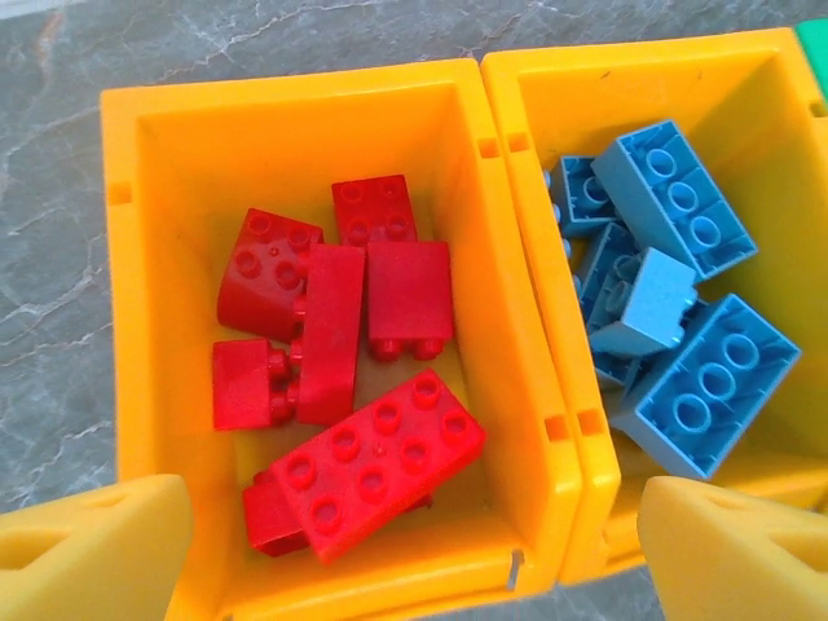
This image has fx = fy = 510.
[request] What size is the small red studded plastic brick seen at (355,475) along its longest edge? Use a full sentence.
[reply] In real life, the small red studded plastic brick seen at (355,475) is about 6.3 centimeters long.
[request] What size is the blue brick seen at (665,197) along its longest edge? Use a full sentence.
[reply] In real life, the blue brick seen at (665,197) is about 6.4 centimeters long.
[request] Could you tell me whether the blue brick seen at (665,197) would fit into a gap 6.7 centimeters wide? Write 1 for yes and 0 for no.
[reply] 1
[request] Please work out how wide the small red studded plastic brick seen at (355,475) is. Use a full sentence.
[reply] The small red studded plastic brick seen at (355,475) measures 3.4 centimeters across.
